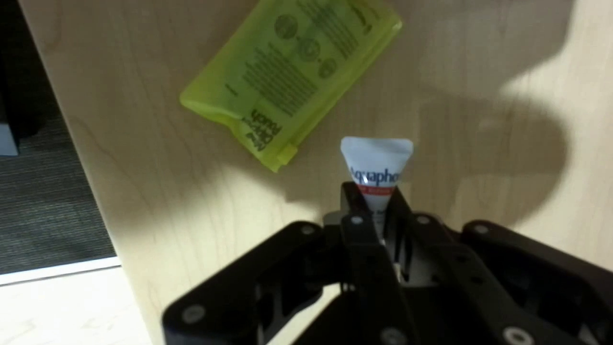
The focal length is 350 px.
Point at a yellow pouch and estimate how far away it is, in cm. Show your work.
Position in the image: (297, 72)
Edge pixels: (244, 20), (338, 99)
Size in pixels = √((338 − 244)² + (99 − 20)²) = 123 px
Physical size ≈ 5.8 cm
Distance = focal length × physical size ÷ size in pixels = 350 × 5.8 ÷ 123 = 16.5 cm
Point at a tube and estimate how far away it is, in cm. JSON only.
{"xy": [376, 162], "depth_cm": 15.1}
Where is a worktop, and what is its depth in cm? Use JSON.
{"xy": [200, 224], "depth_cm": 20.0}
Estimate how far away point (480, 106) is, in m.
0.207
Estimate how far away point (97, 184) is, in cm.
17.9
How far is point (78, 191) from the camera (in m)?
0.929
